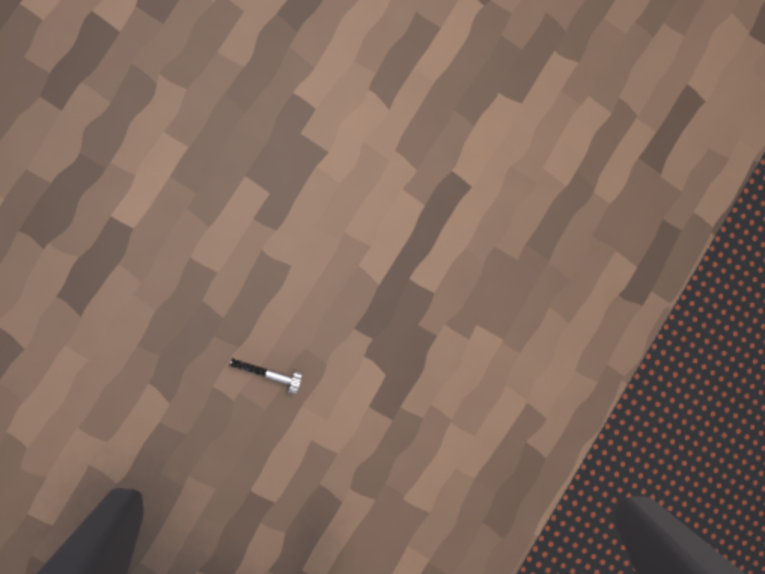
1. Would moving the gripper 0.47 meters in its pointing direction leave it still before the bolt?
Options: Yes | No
No
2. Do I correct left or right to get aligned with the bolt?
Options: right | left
left
